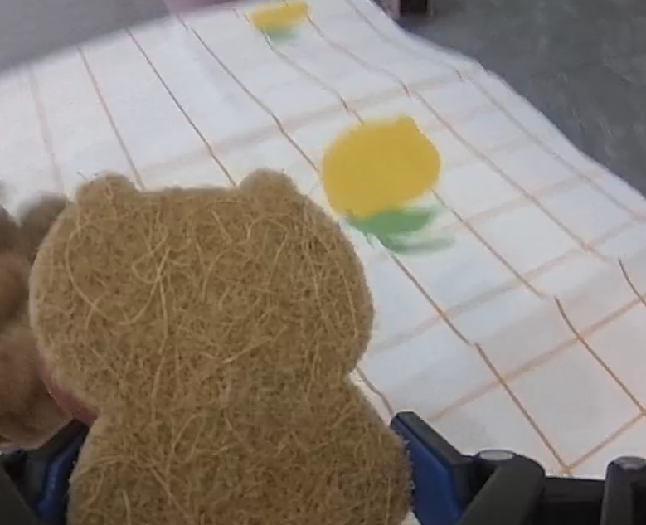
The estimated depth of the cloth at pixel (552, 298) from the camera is 28.6 cm.
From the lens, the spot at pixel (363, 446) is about 10.8 cm away.
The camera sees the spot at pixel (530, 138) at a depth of 38.6 cm.
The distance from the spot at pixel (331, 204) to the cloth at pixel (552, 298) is 13.0 cm.
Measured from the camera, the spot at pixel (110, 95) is 44.6 cm away.
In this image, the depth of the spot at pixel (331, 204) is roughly 34.1 cm.
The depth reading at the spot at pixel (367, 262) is 31.0 cm.
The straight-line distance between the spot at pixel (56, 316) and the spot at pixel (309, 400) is 4.7 cm.
